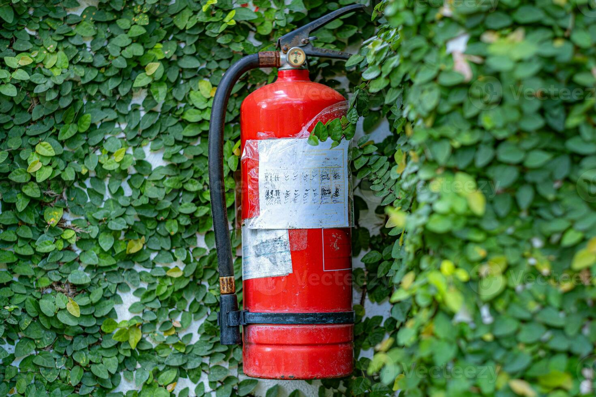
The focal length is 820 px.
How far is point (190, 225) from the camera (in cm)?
132.5
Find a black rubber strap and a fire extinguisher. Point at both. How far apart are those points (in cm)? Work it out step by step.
Black rubber strap: pixel (290, 318), depth ≈ 116.6 cm
Fire extinguisher: pixel (319, 255), depth ≈ 118.1 cm
Gap in the image plane ≈ 9.9 cm
Depth gap = 118.1 − 116.6 = 1.5 cm
Total distance = √(gap in the image plane² + depth gap²) = √(9.9² + 1.5²) = 10.0 cm
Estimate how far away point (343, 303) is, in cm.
120.2
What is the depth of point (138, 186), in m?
1.322
